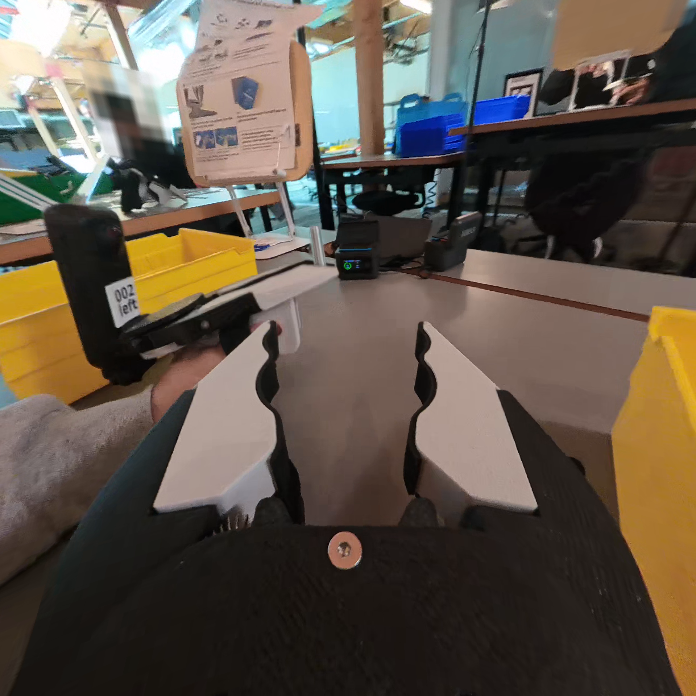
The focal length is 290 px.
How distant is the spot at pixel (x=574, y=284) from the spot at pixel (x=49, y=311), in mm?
639
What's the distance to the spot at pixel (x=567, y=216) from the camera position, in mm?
1757
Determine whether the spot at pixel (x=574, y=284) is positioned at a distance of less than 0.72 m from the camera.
Yes
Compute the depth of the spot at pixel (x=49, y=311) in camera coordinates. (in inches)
10.5
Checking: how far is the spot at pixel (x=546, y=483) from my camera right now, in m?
0.064
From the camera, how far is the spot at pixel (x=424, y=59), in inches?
136.2
